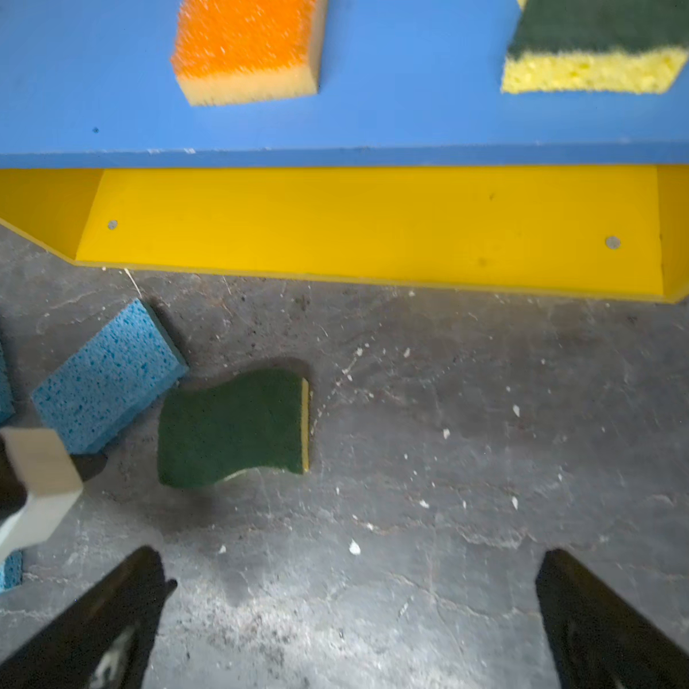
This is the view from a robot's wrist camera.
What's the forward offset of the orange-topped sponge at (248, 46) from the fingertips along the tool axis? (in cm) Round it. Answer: about 16 cm
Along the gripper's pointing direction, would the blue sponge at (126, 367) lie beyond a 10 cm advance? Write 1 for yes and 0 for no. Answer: 1
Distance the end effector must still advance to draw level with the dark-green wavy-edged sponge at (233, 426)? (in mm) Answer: about 161 mm
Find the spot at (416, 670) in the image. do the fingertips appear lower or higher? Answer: higher
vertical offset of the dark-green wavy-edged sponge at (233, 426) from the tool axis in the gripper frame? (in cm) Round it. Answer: 9 cm down
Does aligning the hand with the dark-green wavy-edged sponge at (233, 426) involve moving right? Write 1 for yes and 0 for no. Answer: 0
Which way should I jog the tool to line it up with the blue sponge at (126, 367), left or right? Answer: left
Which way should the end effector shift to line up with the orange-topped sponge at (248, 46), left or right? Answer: left
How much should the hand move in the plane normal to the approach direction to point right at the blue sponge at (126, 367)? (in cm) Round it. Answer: 19 cm left, 7 cm down
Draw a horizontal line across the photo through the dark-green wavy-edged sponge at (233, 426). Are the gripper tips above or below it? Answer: below
